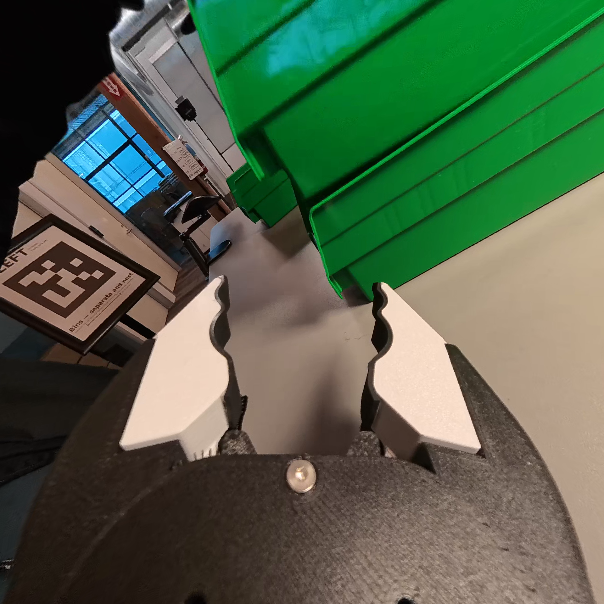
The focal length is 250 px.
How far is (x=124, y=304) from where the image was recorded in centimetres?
63.6

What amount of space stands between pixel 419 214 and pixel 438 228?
24 millimetres

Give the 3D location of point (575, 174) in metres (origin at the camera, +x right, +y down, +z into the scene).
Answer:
(0.183, -0.086, 0.170)

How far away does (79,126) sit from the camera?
13.523 ft

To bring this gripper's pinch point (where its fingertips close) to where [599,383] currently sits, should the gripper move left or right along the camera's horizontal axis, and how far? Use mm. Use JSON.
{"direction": "right", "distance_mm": 134}

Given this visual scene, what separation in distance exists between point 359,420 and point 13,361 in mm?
361

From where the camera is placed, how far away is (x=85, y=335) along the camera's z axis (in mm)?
581

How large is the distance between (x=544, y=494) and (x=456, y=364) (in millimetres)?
36

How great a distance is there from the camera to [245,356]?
0.27m

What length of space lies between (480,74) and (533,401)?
0.16 meters

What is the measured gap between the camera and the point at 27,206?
235.1cm

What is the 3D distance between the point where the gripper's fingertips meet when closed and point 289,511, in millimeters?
119

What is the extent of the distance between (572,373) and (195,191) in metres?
3.00

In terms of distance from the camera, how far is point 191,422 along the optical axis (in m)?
0.06

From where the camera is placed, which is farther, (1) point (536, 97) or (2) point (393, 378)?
(1) point (536, 97)

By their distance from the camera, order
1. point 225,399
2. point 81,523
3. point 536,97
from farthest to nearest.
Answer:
1. point 536,97
2. point 225,399
3. point 81,523

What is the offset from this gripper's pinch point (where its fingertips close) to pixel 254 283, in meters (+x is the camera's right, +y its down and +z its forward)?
(-0.069, -0.012, 0.217)

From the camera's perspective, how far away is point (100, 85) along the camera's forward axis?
2.13 m

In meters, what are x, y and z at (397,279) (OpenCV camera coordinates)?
(0.077, -0.018, 0.205)

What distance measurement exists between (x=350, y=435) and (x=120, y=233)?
4.21m

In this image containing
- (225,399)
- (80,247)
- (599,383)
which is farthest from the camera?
(80,247)

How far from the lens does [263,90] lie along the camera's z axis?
13.4 cm

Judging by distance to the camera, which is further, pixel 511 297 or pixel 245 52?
pixel 511 297

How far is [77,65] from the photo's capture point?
0.553ft

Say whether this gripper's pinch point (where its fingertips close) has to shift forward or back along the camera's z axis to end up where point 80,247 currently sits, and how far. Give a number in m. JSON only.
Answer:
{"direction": "forward", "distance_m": 0.497}

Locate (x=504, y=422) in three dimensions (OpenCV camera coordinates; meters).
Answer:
(0.052, 0.031, 0.065)
